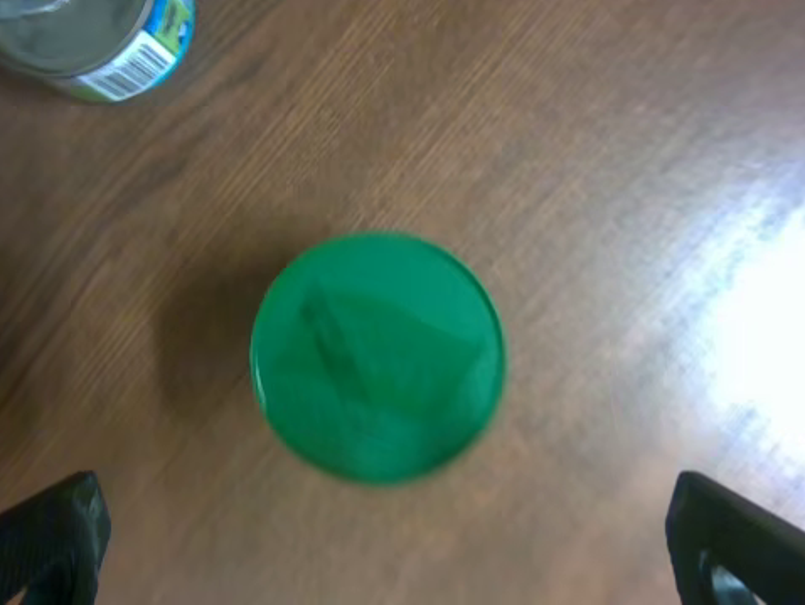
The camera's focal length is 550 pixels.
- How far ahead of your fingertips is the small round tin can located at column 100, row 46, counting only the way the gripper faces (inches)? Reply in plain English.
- The approach depth from the fingertips to the small round tin can located at column 100, row 46 is about 5.7 inches.
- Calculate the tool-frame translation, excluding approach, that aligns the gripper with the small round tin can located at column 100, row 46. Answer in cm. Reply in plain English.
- To line the gripper up with the small round tin can located at column 100, row 46 in its own frame, it should move 10.5 centimeters to the left and 7.3 centimeters up.
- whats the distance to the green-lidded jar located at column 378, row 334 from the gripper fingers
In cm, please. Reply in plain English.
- The green-lidded jar located at column 378, row 334 lies roughly 5.0 centimeters from the fingertips.
